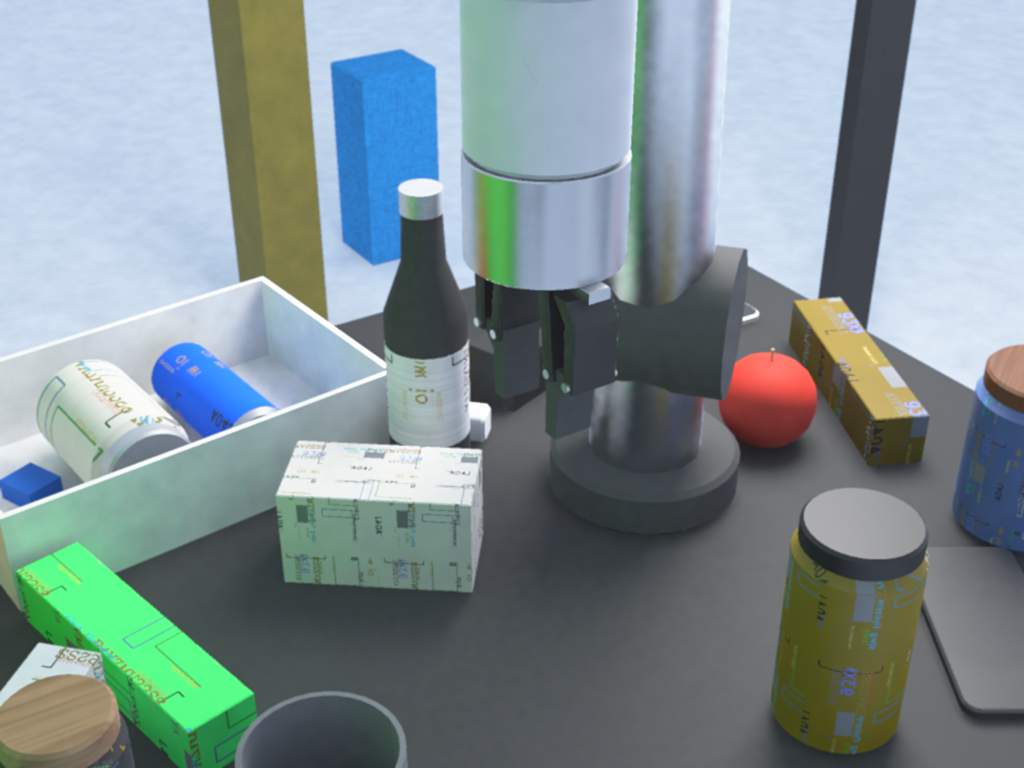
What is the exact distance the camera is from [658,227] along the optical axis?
34.07 inches

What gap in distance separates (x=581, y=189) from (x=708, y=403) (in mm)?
573

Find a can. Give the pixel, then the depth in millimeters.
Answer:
[205,390], 1041 millimeters

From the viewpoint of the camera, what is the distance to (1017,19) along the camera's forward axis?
4488 mm

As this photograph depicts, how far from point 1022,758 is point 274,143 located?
1.850 metres

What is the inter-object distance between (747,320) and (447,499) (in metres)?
0.453

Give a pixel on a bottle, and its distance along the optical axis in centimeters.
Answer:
(426, 331), 94.4 centimeters

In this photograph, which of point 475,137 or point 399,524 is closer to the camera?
point 475,137

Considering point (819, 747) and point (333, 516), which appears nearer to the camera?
point (819, 747)

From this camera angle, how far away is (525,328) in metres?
0.667

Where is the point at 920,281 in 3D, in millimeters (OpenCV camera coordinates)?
(847, -213, 2849)

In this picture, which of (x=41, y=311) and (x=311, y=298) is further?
(x=41, y=311)

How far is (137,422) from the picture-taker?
95.9 centimetres

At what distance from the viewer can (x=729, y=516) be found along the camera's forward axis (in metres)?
0.991

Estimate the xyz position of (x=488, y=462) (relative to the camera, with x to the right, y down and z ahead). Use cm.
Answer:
(-1.8, 6.0, 105.1)

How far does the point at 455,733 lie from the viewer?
80.7cm

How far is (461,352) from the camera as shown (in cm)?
96.9

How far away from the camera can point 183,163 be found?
11.188 ft

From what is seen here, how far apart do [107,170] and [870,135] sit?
1930mm
